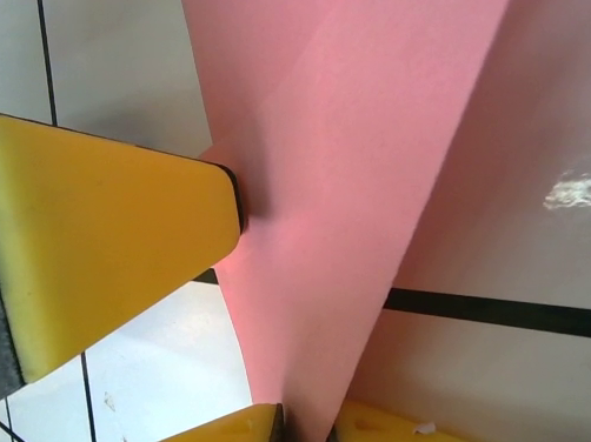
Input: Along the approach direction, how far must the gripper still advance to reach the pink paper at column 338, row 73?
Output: Close to 0.5 in.
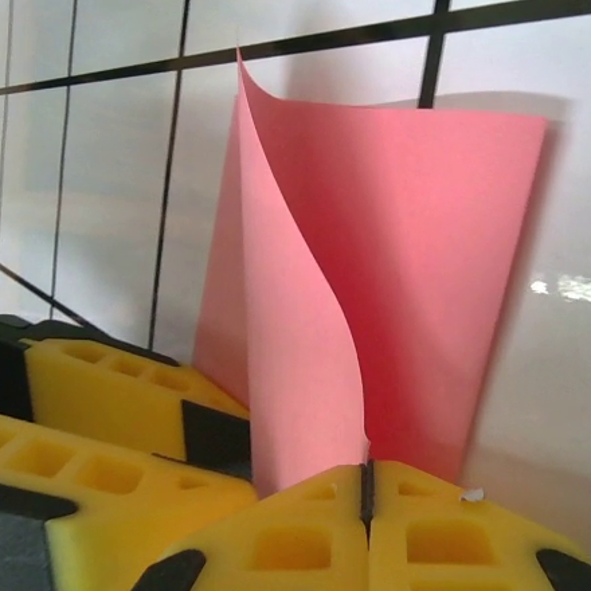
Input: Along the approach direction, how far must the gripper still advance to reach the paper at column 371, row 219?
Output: Close to 1.5 in.
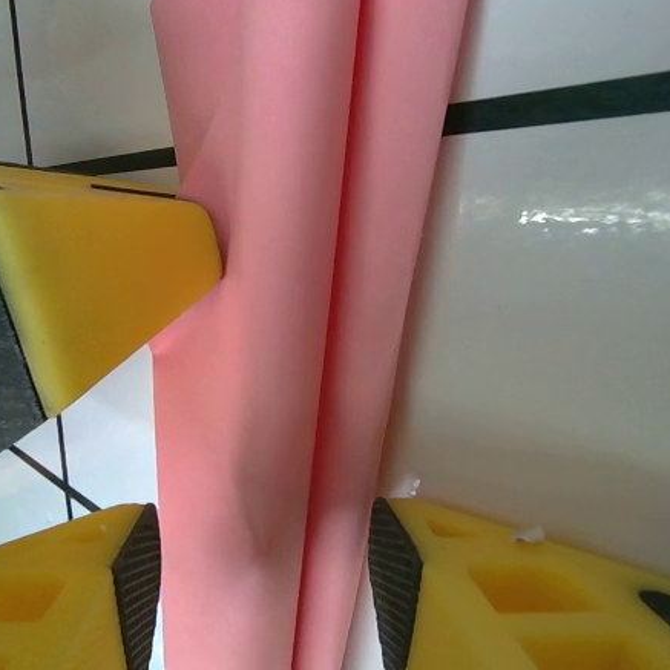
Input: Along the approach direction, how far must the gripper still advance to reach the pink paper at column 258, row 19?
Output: Close to 1.0 in.
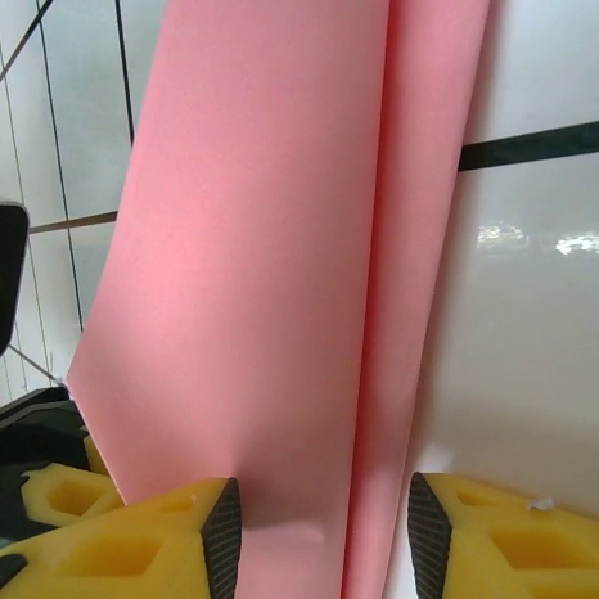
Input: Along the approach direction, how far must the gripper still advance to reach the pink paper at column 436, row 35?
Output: Close to 0.8 in.
